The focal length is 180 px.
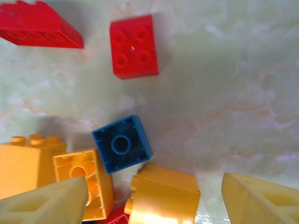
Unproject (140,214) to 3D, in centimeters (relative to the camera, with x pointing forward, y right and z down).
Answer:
(11.0, -0.6, 6.2)

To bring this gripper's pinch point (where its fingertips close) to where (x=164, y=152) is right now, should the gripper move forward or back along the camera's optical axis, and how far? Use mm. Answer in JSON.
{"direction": "forward", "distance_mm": 48}

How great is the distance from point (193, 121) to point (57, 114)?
0.370ft

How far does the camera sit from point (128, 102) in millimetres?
146

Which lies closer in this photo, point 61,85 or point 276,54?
point 276,54

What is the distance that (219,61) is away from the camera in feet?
0.451

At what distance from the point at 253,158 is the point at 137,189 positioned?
8.7cm

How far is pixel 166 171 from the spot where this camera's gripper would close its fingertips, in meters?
0.043

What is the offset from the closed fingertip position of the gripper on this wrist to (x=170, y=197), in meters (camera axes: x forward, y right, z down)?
(0.016, 0.010, 0.015)

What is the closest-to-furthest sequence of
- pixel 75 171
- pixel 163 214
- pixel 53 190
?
pixel 53 190, pixel 163 214, pixel 75 171

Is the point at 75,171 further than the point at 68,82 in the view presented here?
No

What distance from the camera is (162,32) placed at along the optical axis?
14.4 cm

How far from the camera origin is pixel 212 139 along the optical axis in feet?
0.448

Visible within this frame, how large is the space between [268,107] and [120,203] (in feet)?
0.442

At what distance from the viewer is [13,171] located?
123 mm

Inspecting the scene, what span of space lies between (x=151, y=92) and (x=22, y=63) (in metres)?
0.119

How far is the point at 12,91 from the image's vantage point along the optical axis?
6.35 inches

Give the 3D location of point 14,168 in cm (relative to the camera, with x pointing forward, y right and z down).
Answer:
(12.3, -9.3, 3.8)

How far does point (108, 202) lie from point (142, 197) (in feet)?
0.114

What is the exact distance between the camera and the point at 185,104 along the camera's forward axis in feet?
0.460

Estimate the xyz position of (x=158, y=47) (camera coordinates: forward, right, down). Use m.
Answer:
(0.144, 0.006, -0.052)

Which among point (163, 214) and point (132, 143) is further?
point (132, 143)

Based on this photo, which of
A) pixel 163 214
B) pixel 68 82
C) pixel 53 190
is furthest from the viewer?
pixel 68 82

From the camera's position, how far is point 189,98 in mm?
140

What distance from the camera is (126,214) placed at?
0.121 metres

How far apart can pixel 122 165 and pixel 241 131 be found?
0.089 m

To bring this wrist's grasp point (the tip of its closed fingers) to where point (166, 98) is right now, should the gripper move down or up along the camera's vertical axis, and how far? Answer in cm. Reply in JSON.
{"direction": "up", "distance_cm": 4.7}
